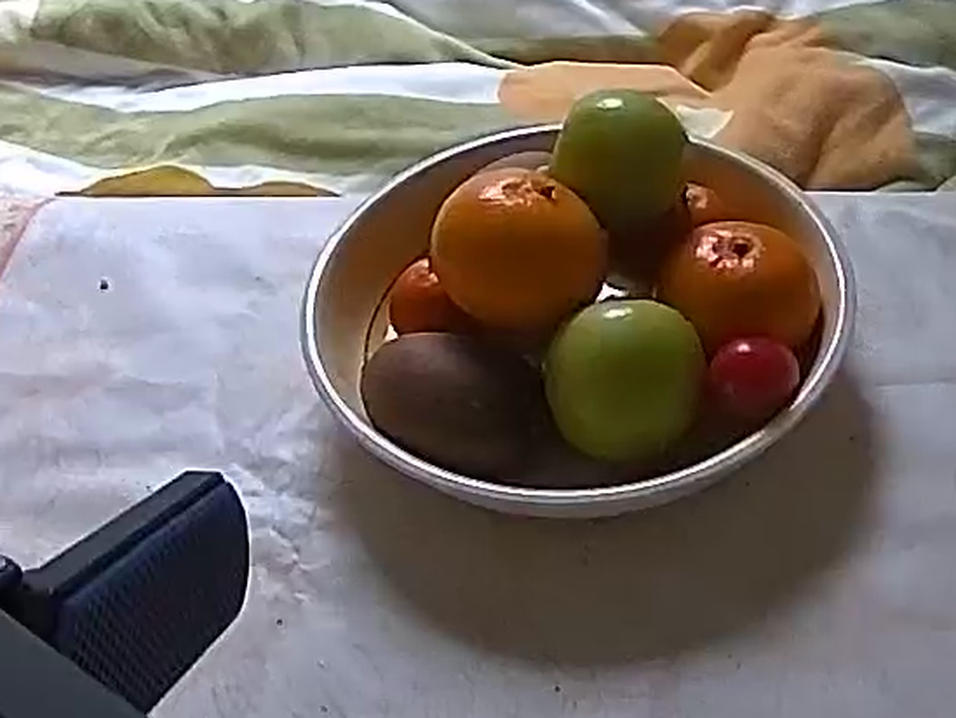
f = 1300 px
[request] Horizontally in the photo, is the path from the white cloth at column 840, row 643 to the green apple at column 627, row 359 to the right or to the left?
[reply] left
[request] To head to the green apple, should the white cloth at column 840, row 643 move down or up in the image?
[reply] up
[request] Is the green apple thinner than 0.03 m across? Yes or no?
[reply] no
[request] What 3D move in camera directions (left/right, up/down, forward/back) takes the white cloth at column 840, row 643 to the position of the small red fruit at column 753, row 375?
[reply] left by 0.026 m, up by 0.081 m and forward by 0.034 m
